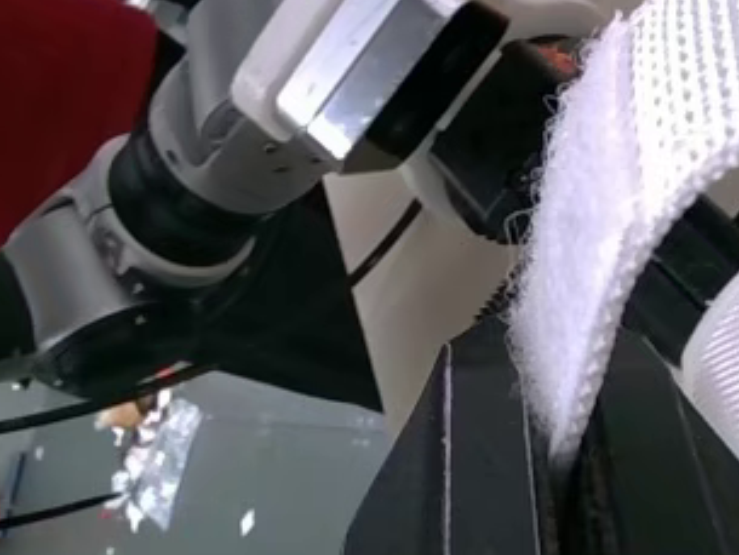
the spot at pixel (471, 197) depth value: 21.4 cm
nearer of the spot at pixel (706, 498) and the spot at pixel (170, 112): the spot at pixel (706, 498)
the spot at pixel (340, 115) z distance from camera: 17.9 cm
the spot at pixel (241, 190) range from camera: 31.7 cm
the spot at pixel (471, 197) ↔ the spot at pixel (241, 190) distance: 12.2 cm
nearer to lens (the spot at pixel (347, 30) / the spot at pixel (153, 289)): the spot at pixel (347, 30)
